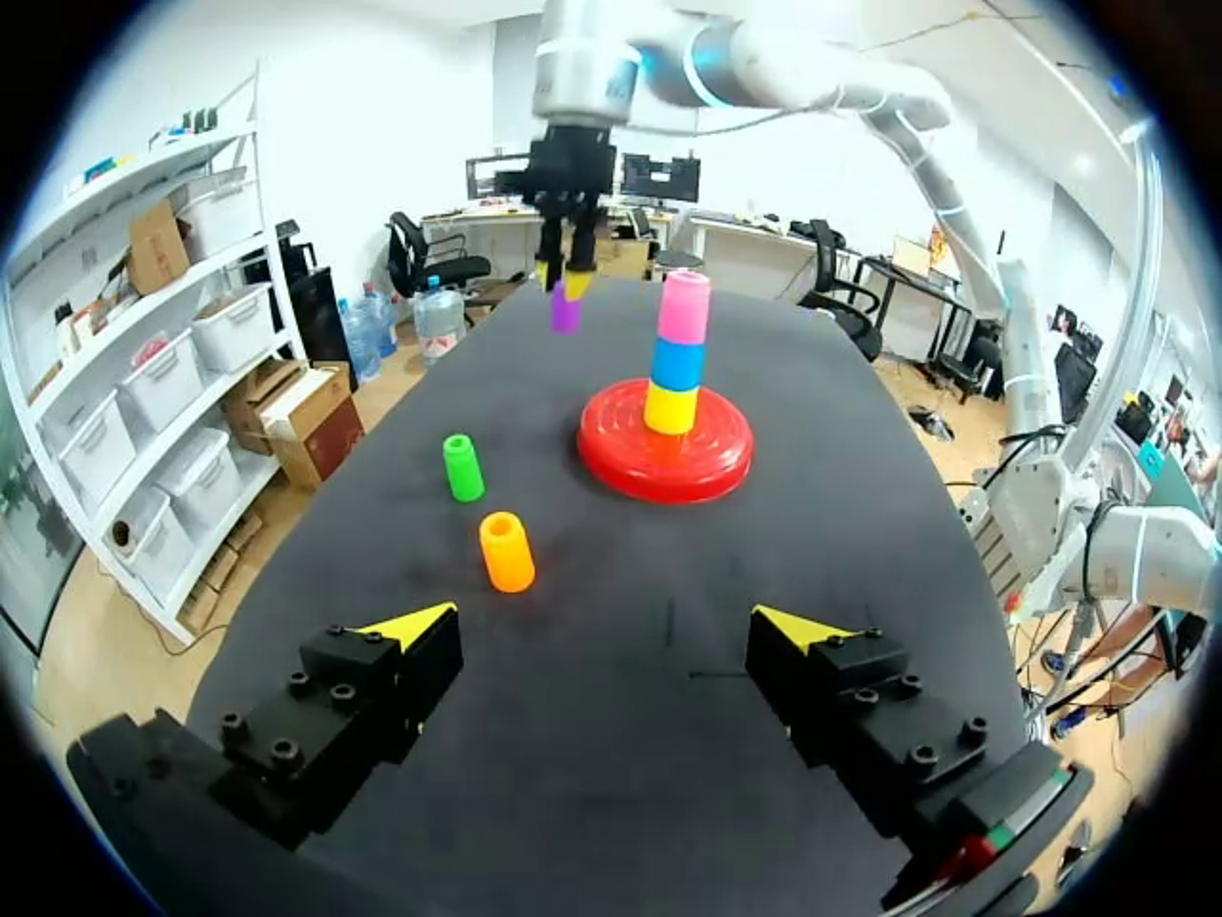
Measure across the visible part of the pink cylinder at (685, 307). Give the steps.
Real size ≈ 3.3 cm
Edges: (660, 304), (708, 310)
Size in pixels = √((708 − 660)² + (310 − 304)²) = 48 px
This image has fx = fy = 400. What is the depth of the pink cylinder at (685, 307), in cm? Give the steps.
Depth = focal length × real size / size in pixels = 400 × 3.3 / 48 = 27.5 cm
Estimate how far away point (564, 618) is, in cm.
25.3
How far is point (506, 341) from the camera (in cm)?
58.9
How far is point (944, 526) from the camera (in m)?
0.322
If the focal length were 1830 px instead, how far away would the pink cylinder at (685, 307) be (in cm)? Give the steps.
Depth = focal length × real size / size in pixels = 1830 × 3.3 / 48 = 125.8 cm
